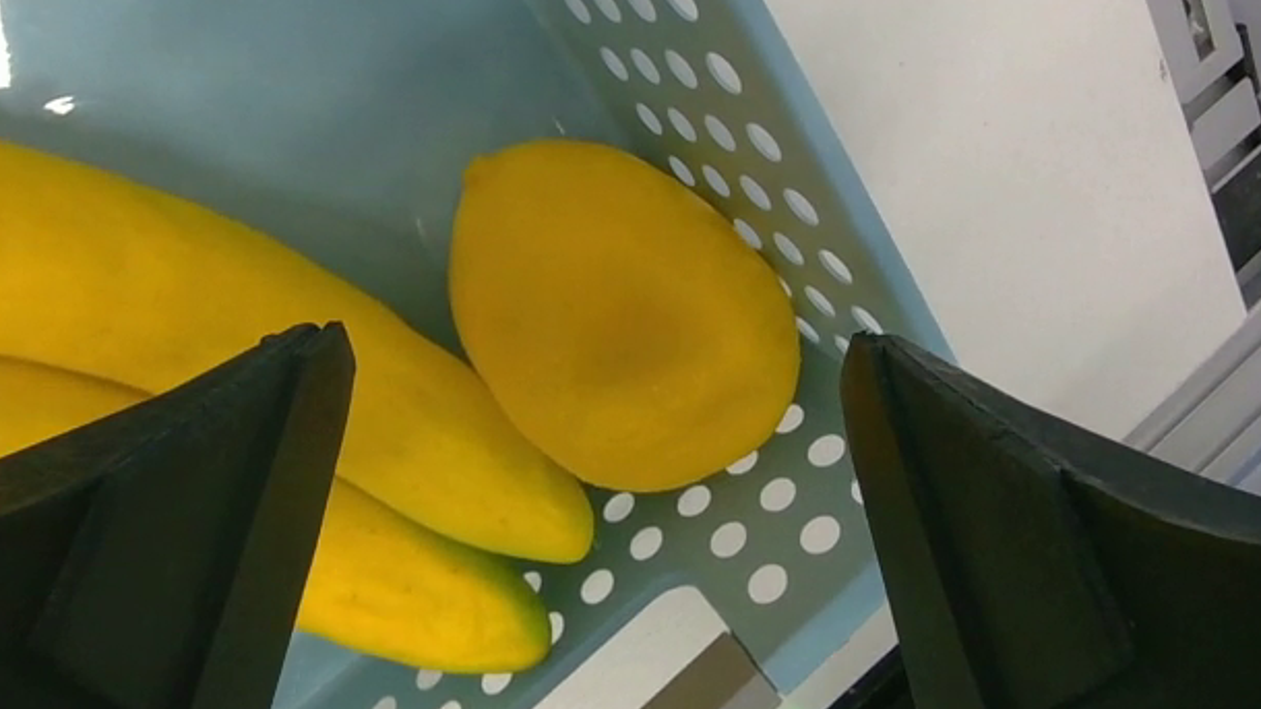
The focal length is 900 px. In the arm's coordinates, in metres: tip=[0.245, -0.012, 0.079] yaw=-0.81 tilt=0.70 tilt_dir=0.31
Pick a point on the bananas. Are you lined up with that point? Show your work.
Bananas: at (52, 257)
Going straight down, the gripper lands at: (550, 300)
Gap right in the picture ≈ -0.085 m
Gap up in the picture ≈ 0.014 m
Picture right, in the arm's axes = (cos(yaw), sin(yaw)) = (cos(-0.81), sin(-0.81)) = (0.689, -0.724)
Picture up, in the arm's axes = (-sin(yaw), cos(yaw)) = (0.724, 0.689)
Move = gap right * picture right + gap up * picture up = -0.085 * (0.689, -0.724) + 0.014 * (0.724, 0.689) = (-0.048, 0.071) m
Target = tip + move = (0.245, -0.012) + (-0.048, 0.071) = (0.197, 0.059) m
Distance to move = sqrt((-0.048)^2 + 0.071^2) = 0.086 m
Lined up (within 0.02 m)? 0.086 >= 0.02, so no
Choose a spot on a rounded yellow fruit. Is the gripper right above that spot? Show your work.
Rounded yellow fruit: at (621, 309)
Going straight down, the gripper lands at: (550, 300)
Gap right in the picture ≈ 0.013 m
Gap up in the picture ≈ -0.003 m
Picture right, in the arm's axes = (cos(yaw), sin(yaw)) = (cos(-0.81), sin(-0.81)) = (0.689, -0.724)
Picture up, in the arm's axes = (-sin(yaw), cos(yaw)) = (0.724, 0.689)
Move = gap right * picture right + gap up * picture up = 0.013 * (0.689, -0.724) + (-0.003) * (0.724, 0.689) = (0.007, -0.011) m
Target = tip + move = (0.245, -0.012) + (0.007, -0.011) = (0.252, -0.023) m
Distance to move = sqrt(0.007^2 + (-0.011)^2) = 0.013 m
Lined up (within 0.02 m)? 0.013 < 0.02, so yes
